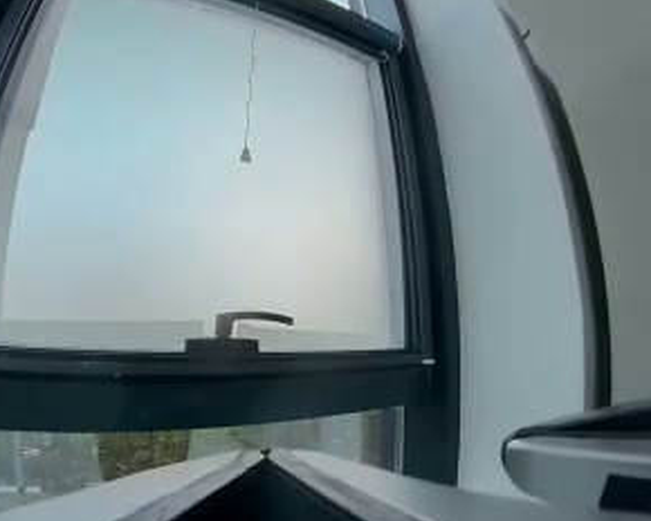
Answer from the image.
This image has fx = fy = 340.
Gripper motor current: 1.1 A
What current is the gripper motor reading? 1.1 A
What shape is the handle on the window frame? It is L-shaped, with a short upright part and a slightly curved lever sticking out sideways.
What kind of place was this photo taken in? It was taken indoors, facing a window beside a pale wall.
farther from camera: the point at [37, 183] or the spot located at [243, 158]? spot located at [243, 158]
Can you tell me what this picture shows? It shows a dark-framed window with a pale covering, a hanging pull cord and a handle, with some greenery visible through the gap at the bottom and parts of pale objects in the foreground.
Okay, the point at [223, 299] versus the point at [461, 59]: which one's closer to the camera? point at [223, 299]
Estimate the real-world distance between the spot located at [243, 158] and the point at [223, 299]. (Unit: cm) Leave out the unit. 26.4
